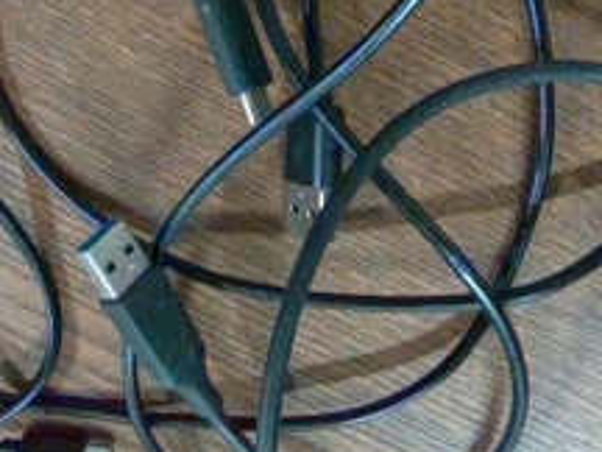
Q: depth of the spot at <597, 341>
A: I'd say 20.6 centimeters.
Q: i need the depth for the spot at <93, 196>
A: Somewhere near 21.0 centimeters.
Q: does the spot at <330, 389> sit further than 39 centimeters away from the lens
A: No.
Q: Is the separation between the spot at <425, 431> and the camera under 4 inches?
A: No.
